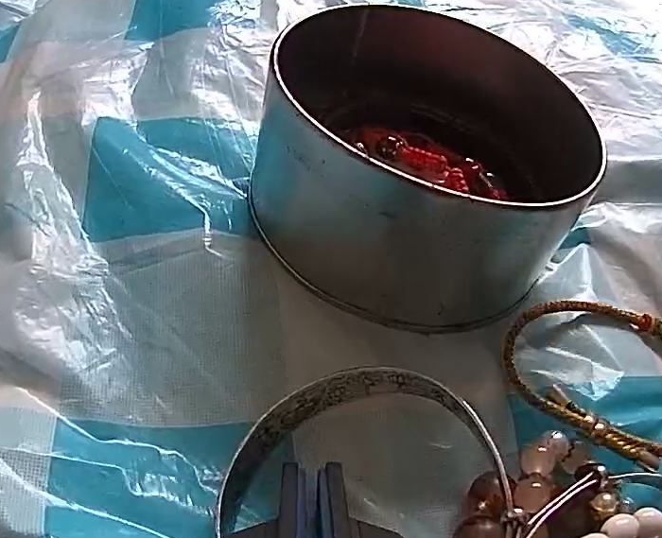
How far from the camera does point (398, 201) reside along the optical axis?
0.127 m

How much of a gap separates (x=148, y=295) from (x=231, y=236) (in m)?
0.030

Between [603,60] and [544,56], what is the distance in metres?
0.035

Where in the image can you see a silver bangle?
[370, 386]

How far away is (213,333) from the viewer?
5.57 inches

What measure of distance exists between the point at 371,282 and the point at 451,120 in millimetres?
82

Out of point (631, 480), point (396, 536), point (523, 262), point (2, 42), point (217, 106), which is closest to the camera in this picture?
point (396, 536)

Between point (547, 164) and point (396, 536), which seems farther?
point (547, 164)

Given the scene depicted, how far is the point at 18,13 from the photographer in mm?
246

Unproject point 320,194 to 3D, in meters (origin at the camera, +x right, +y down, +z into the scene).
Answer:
(-0.002, -0.018, 0.138)

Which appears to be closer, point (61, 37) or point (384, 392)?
point (384, 392)

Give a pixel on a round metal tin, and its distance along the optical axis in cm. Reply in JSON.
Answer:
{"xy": [398, 230], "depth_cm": 13.3}

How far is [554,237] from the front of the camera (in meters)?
0.143

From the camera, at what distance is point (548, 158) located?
0.176m

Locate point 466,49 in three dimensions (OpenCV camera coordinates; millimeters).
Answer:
(47, -76, 188)

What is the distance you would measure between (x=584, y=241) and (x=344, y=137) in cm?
8.9

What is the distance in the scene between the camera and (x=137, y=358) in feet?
0.437

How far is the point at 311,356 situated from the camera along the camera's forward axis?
0.467ft

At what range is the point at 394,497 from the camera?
12.2 cm
